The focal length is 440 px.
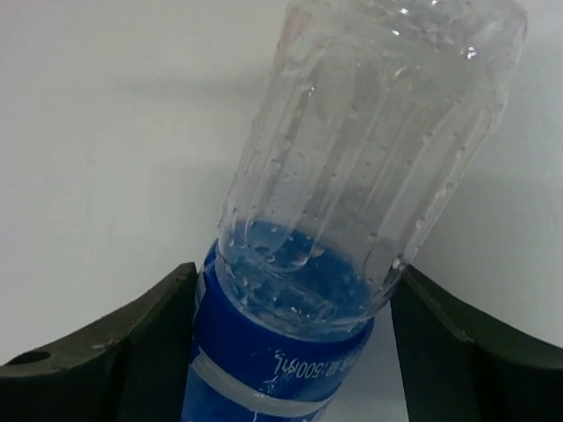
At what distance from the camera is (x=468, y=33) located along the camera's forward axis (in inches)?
5.53

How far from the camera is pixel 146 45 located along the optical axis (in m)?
0.22

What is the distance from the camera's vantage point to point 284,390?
0.401 feet

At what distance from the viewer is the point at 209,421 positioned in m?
0.13

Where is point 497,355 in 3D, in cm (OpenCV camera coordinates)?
(3.5, 2.3, 6.9)

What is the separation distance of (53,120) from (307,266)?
0.21 m

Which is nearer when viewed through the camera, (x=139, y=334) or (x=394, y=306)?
(x=139, y=334)

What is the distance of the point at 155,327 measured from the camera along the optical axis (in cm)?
10.3

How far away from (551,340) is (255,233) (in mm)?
111

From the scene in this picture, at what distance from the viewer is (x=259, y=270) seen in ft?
0.40

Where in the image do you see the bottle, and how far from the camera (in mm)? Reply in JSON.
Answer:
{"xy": [341, 214], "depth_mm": 124}

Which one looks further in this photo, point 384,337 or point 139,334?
point 384,337

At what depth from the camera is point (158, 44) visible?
0.21m

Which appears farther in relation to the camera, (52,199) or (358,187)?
(52,199)

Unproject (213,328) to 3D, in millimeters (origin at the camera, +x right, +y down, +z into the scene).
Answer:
(-19, 33, 125)

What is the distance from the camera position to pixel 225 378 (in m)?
0.12

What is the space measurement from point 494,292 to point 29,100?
26.9cm

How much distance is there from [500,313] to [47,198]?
251mm
